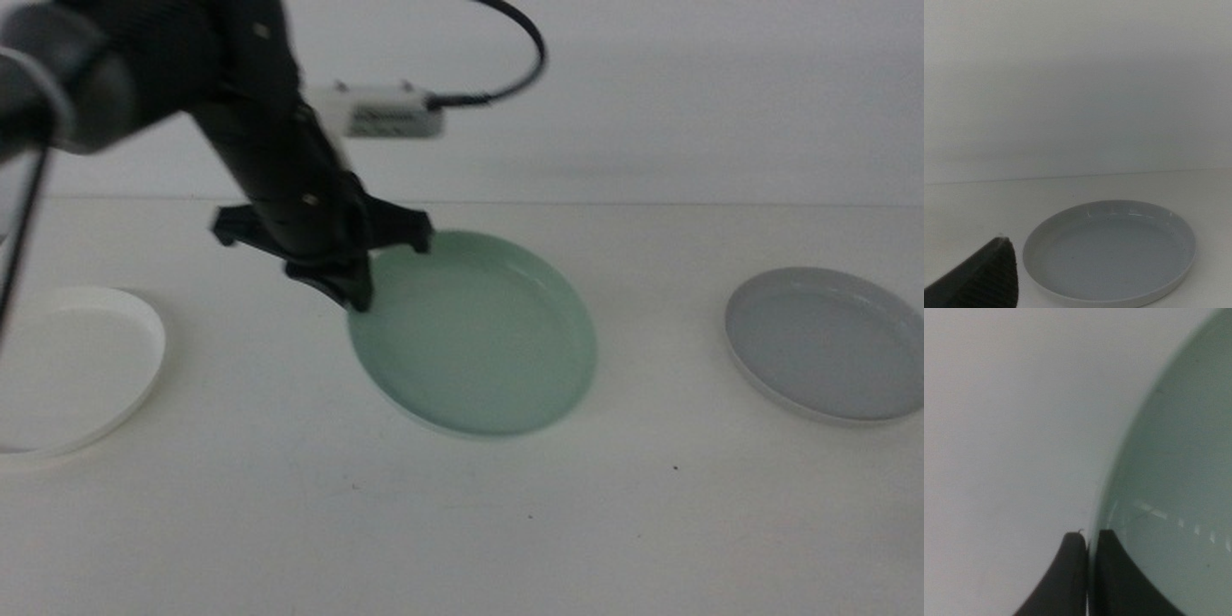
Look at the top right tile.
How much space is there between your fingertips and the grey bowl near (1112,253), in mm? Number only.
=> 346
